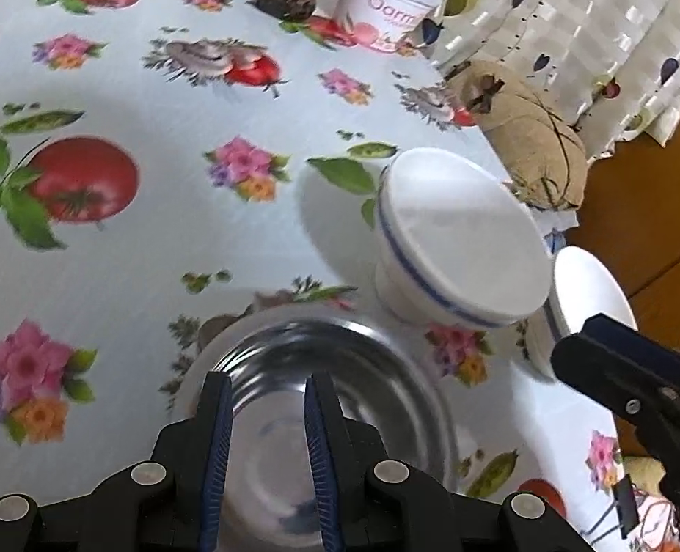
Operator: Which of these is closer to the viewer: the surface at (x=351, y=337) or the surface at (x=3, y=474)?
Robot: Depth-wise, of the surface at (x=351, y=337) and the surface at (x=3, y=474), the nearer is the surface at (x=3, y=474).
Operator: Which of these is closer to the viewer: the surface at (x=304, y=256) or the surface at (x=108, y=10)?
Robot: Depth-wise, of the surface at (x=304, y=256) and the surface at (x=108, y=10), the nearer is the surface at (x=304, y=256).
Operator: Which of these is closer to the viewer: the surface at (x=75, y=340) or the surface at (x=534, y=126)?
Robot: Depth-wise, of the surface at (x=75, y=340) and the surface at (x=534, y=126), the nearer is the surface at (x=75, y=340).
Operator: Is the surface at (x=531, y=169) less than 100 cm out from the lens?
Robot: yes
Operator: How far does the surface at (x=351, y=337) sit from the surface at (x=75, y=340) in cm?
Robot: Going straight from the surface at (x=75, y=340) to the surface at (x=351, y=337) covers 12.7 cm.
